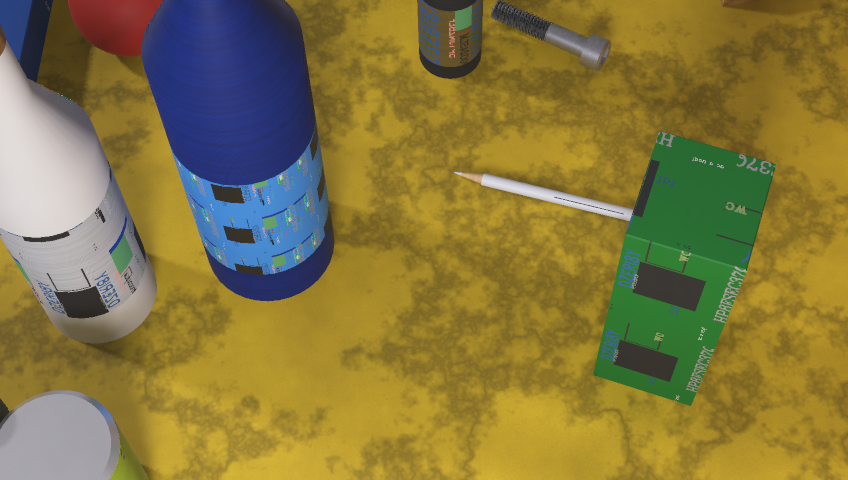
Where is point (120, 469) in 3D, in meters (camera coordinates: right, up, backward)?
(-0.172, -0.130, -0.794)

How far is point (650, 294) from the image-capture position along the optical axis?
2.608ft

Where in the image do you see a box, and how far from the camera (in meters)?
(681,265), 0.754 meters

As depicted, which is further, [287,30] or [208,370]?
[208,370]

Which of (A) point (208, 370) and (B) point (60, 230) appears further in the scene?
(A) point (208, 370)

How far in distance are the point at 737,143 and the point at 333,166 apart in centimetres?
28.8

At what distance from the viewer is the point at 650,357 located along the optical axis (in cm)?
86.5

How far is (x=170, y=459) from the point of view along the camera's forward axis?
2.942ft

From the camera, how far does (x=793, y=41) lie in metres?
1.04

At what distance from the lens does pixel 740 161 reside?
76.7 centimetres

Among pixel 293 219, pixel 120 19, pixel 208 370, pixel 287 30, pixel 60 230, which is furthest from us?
pixel 120 19

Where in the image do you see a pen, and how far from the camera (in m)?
[550, 195], 0.974 m

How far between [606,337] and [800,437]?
0.15 metres

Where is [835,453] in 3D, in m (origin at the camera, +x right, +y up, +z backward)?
(0.261, -0.135, -0.891)

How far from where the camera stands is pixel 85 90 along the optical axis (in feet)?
3.38

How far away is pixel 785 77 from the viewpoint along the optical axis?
3.367 ft

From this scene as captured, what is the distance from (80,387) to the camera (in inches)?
36.27

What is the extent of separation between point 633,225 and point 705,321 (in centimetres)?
8.8

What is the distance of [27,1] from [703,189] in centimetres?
53.2
